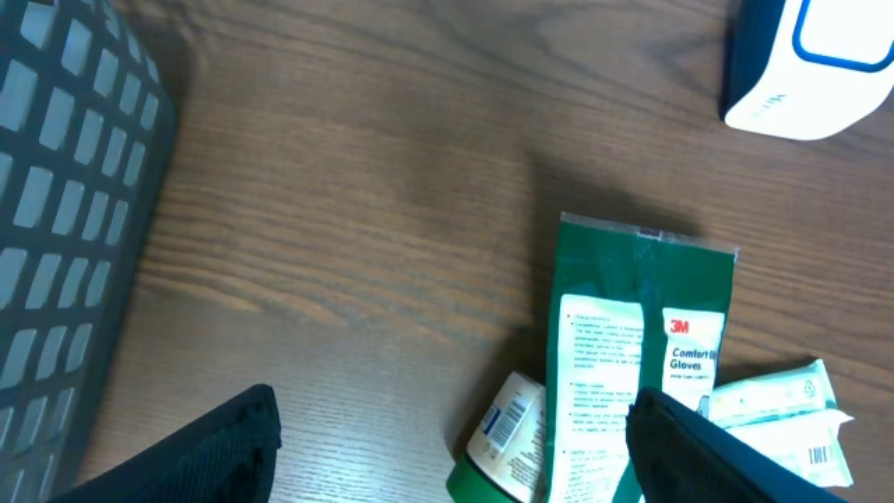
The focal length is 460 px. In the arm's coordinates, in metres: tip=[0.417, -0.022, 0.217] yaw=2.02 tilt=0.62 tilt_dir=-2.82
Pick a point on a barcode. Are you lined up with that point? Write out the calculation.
Barcode: pixel (507, 424)
Where the gripper would land if lowered straight down: (418, 351)
Offset right in the picture: about 0.051 m
Offset up in the picture: about -0.039 m
Picture right, in the arm's axes = (cos(yaw), sin(yaw)) = (cos(2.02), sin(2.02)) = (-0.434, 0.901)
Picture up, in the arm's axes = (-sin(yaw), cos(yaw)) = (-0.901, -0.434)
Move = offset right * picture right + offset up * picture up = 0.051 * (-0.434, 0.901) + (-0.039) * (-0.901, -0.434) = (0.013, 0.063) m
Goal = tip + move = (0.417, -0.022) + (0.013, 0.063) = (0.430, 0.041) m
Length of the move = sqrt(0.013^2 + 0.063^2) = 0.064 m
Lined up (within 0.02 m)? 0.064 >= 0.02, so no
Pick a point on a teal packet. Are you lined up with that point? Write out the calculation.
Teal packet: pixel (640, 278)
Where the gripper would land if lowered straight down: (418, 351)
Offset right in the picture: about 0.125 m
Offset up in the picture: about 0.045 m
Picture right, in the arm's axes = (cos(yaw), sin(yaw)) = (cos(2.02), sin(2.02)) = (-0.434, 0.901)
Picture up, in the arm's axes = (-sin(yaw), cos(yaw)) = (-0.901, -0.434)
Move = offset right * picture right + offset up * picture up = 0.125 * (-0.434, 0.901) + 0.045 * (-0.901, -0.434) = (-0.095, 0.093) m
Goal = tip + move = (0.417, -0.022) + (-0.095, 0.093) = (0.322, 0.071) m
Length of the move = sqrt((-0.095)^2 + 0.093^2) = 0.133 m
Lined up (within 0.02 m)? 0.133 >= 0.02, so no
